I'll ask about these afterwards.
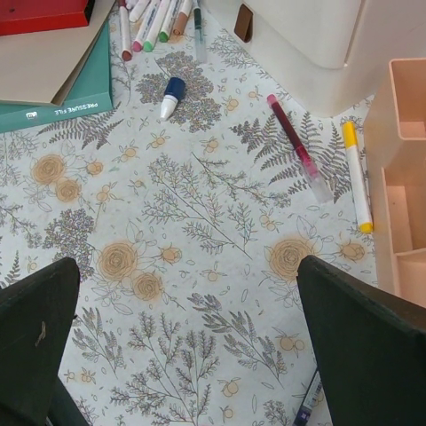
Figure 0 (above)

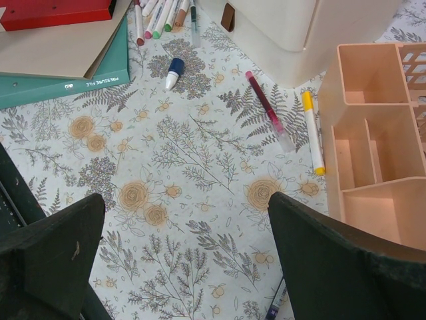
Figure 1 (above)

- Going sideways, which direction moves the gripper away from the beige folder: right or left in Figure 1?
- Right
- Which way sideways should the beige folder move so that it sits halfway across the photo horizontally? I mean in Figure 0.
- Right
